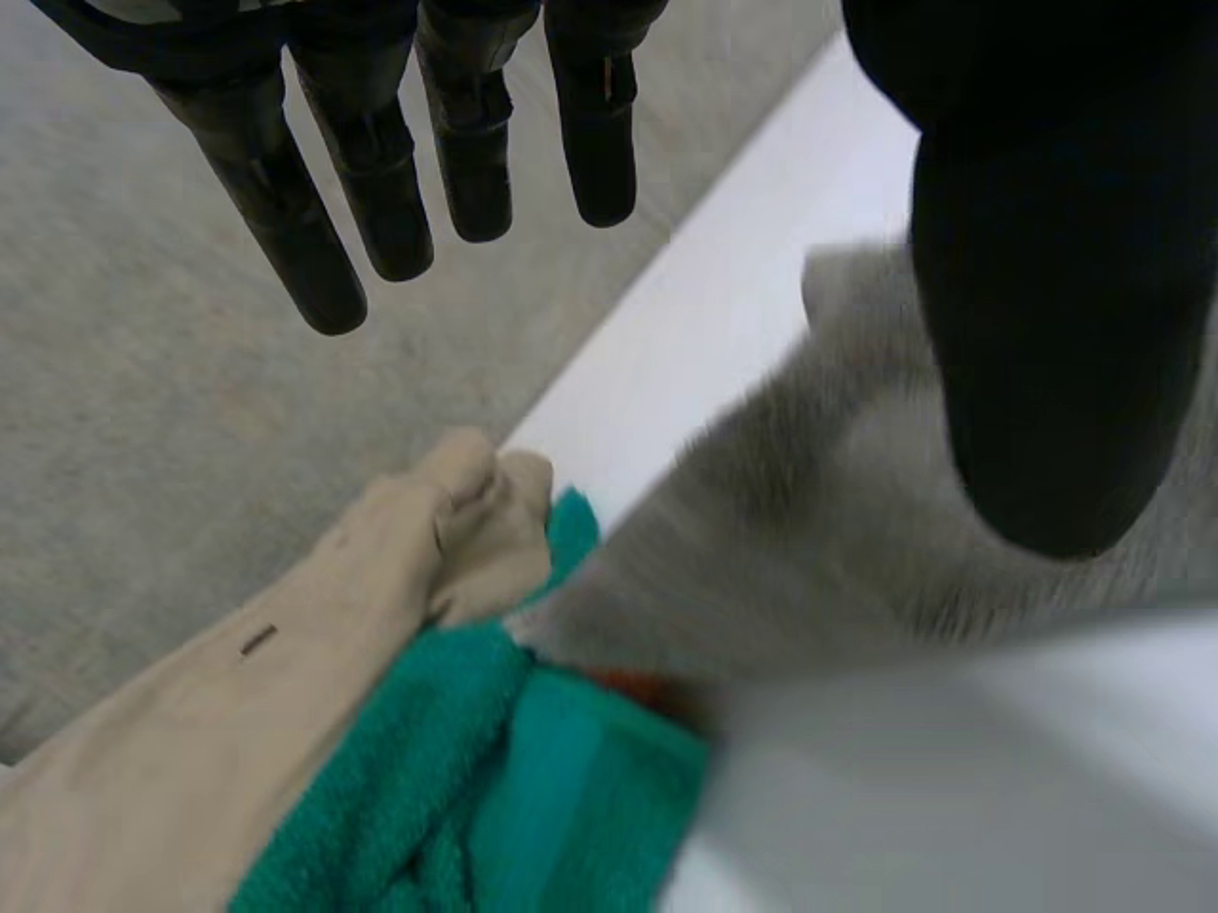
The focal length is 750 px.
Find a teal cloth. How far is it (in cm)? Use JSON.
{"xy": [491, 780], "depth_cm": 21.7}
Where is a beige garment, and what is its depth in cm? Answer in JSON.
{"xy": [145, 809], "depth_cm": 24.2}
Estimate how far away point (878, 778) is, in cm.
17.5
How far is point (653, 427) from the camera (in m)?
0.387
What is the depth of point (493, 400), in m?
0.554
